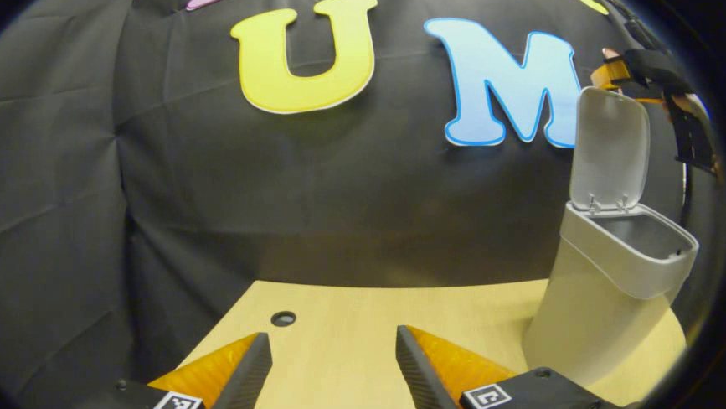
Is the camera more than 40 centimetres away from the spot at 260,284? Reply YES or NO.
YES.
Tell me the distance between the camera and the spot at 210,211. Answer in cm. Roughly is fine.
Close to 58 centimetres.
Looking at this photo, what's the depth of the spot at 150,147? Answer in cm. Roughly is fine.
The depth is 55 centimetres.
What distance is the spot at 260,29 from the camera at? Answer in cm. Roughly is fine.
Approximately 46 centimetres.
